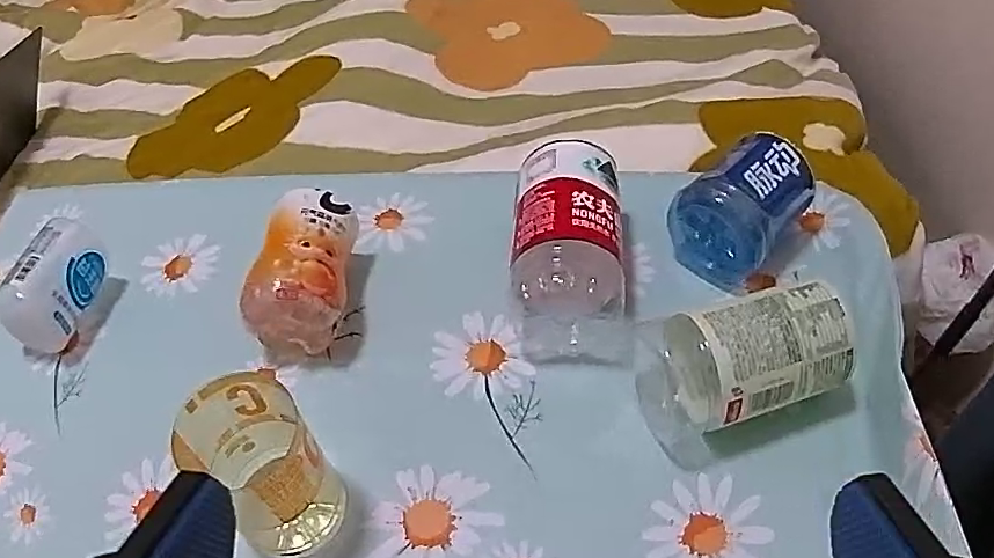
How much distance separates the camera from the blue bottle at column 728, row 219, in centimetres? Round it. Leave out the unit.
40
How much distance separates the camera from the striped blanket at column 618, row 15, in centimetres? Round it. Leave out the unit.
101
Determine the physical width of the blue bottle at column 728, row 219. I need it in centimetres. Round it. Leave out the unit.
6
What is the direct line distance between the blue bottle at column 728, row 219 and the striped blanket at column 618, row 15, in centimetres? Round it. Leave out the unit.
71
